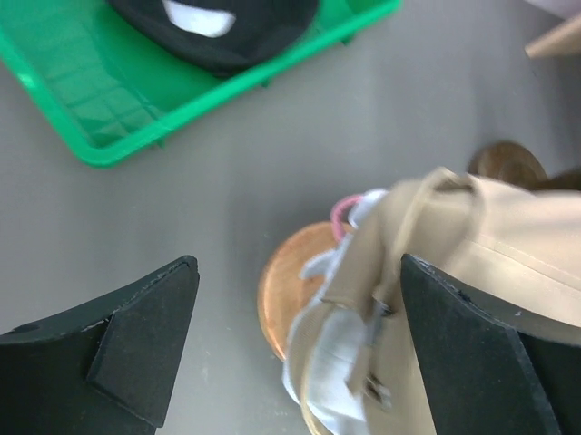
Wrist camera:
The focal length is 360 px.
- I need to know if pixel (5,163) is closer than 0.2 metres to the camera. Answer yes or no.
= No.
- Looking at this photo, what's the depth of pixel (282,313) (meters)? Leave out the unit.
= 0.326
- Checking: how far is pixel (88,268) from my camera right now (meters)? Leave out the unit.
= 0.286
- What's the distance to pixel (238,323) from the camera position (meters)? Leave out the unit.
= 0.327
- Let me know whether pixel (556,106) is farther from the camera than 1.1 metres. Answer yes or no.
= No.
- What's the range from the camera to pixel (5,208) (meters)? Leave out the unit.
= 0.270
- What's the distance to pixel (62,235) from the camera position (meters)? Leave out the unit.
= 0.282
